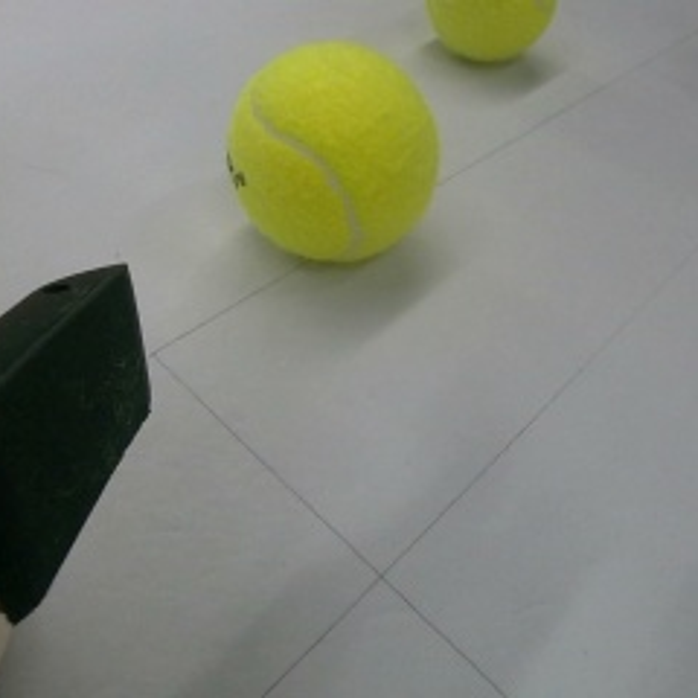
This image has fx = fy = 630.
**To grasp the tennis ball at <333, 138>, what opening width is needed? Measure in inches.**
About 2.4 inches

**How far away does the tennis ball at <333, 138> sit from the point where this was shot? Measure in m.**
About 0.168 meters

